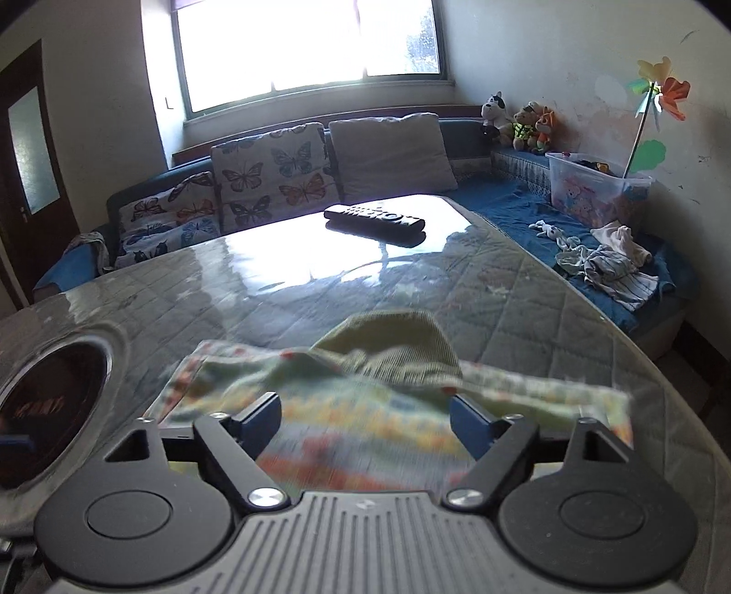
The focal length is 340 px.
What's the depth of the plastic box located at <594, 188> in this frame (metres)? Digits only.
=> 1.004
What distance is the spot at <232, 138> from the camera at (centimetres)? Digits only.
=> 189.2
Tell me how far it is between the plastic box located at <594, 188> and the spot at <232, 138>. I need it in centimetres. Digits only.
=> 207.7
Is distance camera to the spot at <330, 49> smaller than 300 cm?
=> Yes
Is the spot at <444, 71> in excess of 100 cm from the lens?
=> Yes
